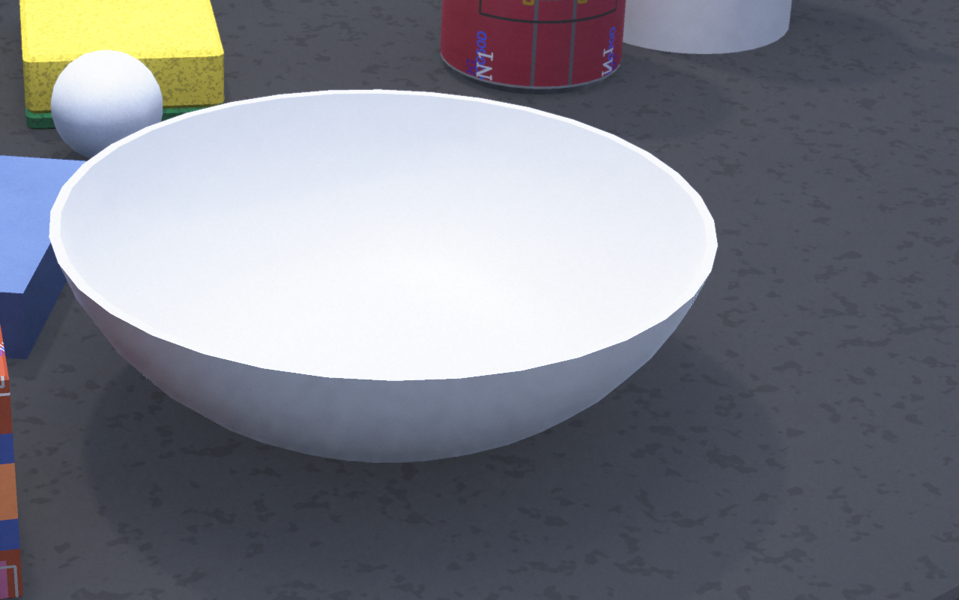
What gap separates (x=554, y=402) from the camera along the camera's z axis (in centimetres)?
58.1

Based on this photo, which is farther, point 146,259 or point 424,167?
point 424,167

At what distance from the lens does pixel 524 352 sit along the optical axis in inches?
26.56

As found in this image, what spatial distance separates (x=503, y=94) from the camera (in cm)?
87.1

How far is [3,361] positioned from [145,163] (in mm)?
158

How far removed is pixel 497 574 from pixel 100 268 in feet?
0.516

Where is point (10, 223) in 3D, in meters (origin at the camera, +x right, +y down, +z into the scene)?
(-0.149, -0.024, 0.698)

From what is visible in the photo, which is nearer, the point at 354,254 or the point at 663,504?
the point at 663,504

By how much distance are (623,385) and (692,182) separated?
15.5 cm

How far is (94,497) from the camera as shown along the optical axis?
602 millimetres

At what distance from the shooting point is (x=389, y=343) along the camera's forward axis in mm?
678

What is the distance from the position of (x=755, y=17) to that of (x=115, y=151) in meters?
0.344

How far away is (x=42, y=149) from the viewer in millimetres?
805

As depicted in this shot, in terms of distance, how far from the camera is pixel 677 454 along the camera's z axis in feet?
2.083

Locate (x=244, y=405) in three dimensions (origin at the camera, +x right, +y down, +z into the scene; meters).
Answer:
(-0.061, 0.027, 0.573)

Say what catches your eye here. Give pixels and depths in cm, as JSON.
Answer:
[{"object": "bowl", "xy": [382, 267], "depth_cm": 71.1}, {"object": "ball", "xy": [104, 100], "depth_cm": 77.3}]

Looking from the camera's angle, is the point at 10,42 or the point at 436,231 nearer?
the point at 436,231

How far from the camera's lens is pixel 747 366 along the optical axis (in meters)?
0.683
